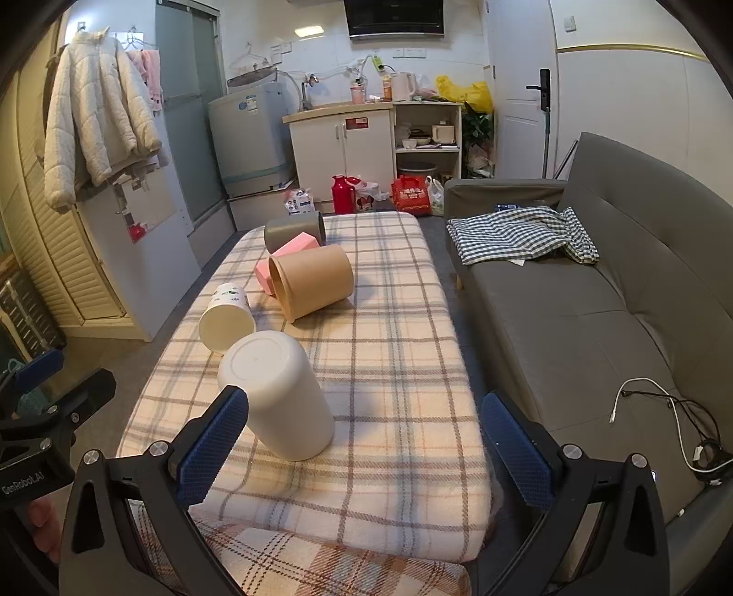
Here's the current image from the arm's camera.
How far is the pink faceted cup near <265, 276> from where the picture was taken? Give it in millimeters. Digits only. 369
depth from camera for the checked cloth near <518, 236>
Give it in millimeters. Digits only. 812
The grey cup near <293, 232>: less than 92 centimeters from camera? Yes.
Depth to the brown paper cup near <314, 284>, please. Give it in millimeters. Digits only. 319
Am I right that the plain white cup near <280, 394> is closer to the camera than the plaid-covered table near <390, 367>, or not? Yes.
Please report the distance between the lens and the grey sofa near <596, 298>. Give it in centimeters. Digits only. 61.0
